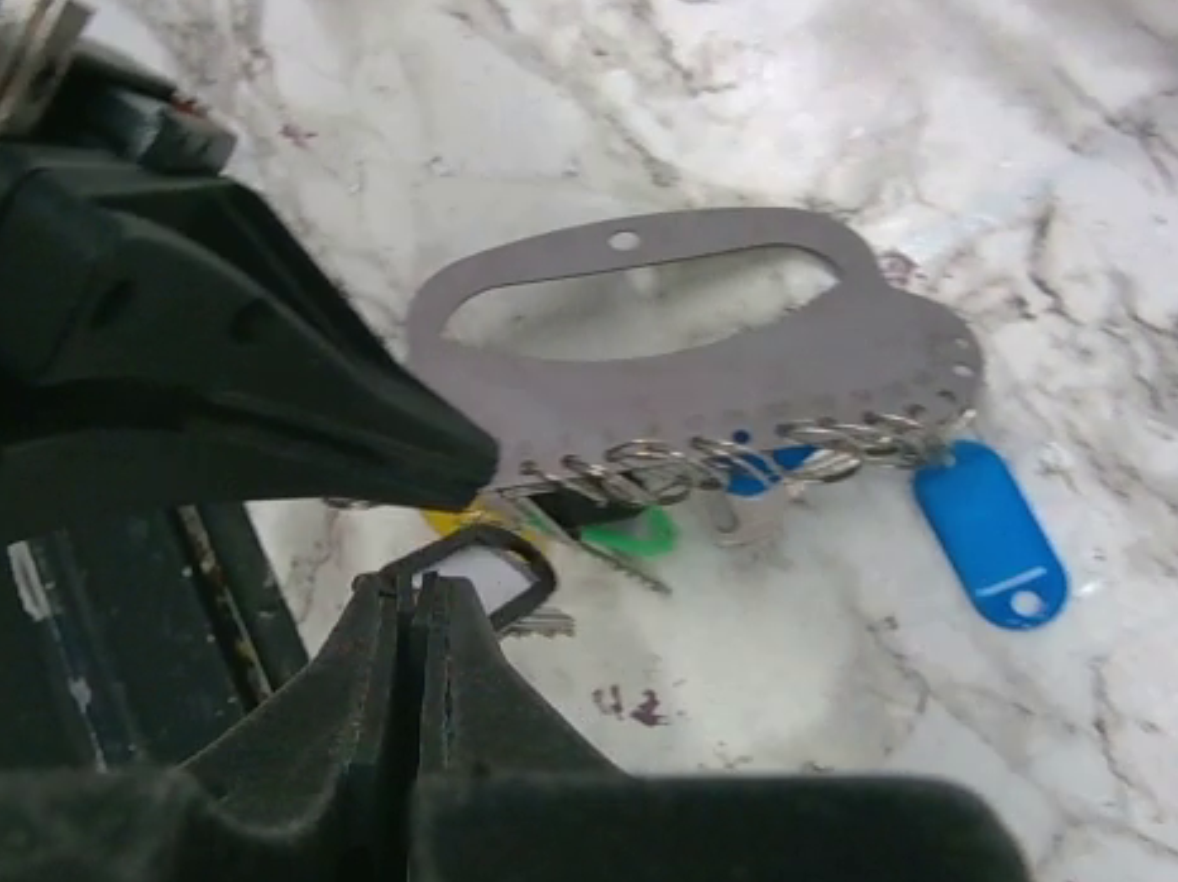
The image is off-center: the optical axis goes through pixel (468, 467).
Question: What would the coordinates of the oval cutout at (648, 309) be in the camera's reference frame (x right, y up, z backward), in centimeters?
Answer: (5.2, 4.5, -28.4)

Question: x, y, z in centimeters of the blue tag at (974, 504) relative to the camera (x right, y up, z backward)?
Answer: (12.5, -0.9, -24.2)

